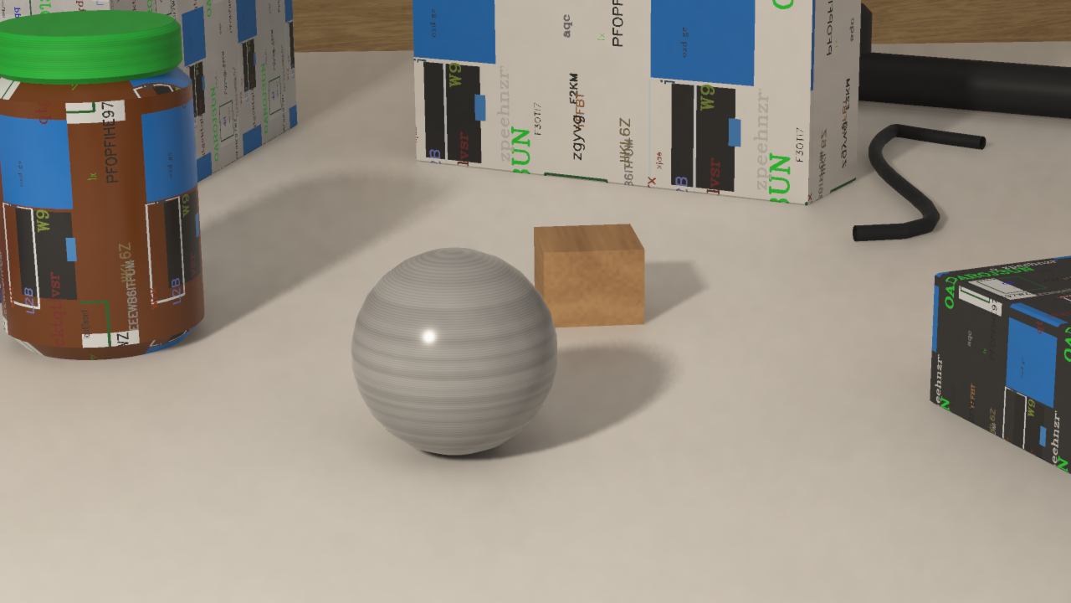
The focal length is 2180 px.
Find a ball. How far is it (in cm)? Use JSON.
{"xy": [454, 351], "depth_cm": 57.8}
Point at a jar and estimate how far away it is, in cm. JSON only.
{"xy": [98, 185], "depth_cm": 68.0}
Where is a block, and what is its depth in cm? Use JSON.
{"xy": [591, 274], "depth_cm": 72.6}
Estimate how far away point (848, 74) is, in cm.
91.7
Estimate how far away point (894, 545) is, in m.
0.542
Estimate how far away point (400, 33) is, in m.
3.948
